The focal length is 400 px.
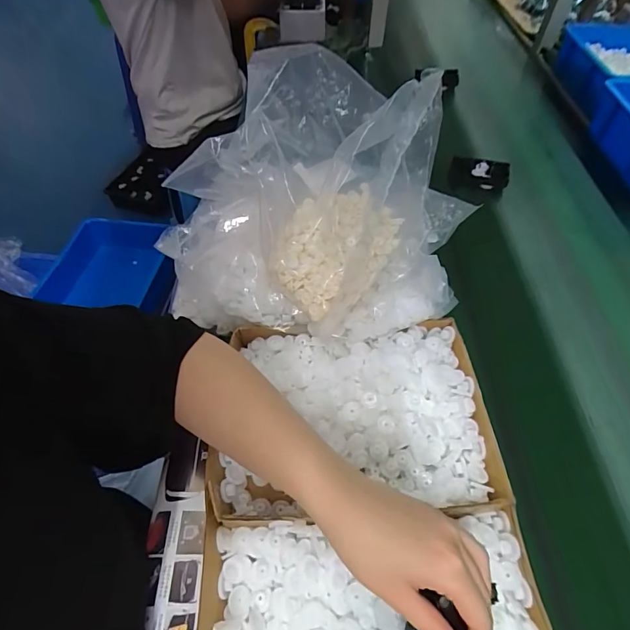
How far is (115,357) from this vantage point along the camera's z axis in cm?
35.7

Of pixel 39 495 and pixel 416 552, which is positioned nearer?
pixel 416 552

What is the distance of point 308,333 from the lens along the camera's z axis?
1.506 ft

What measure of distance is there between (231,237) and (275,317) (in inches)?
4.42

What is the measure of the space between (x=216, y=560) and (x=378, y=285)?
32.1 centimetres

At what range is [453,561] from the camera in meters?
0.26

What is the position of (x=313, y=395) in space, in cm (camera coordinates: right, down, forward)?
(-0.2, 8.4, 42.1)

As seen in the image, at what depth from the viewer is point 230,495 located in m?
0.38

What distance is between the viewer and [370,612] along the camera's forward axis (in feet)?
1.08

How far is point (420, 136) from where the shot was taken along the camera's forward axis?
0.42 metres

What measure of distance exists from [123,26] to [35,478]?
2.633ft

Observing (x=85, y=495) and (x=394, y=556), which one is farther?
(x=85, y=495)

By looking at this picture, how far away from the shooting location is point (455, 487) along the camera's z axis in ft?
1.26

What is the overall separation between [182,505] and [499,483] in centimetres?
30.4

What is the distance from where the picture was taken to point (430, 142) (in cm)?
43.8

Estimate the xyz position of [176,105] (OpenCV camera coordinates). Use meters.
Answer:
(-0.314, -0.473, 0.905)

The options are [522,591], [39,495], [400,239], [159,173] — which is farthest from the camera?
[159,173]

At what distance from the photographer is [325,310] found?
16.78 inches

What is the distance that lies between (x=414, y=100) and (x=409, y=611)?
1.433 ft

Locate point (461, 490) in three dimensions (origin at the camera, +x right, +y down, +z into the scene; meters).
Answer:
(0.139, 0.167, 0.383)

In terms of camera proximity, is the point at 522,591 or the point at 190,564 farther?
the point at 190,564

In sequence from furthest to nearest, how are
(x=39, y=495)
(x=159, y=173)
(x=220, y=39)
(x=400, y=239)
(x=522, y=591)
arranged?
(x=159, y=173) → (x=220, y=39) → (x=400, y=239) → (x=39, y=495) → (x=522, y=591)

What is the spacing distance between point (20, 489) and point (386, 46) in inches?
43.46
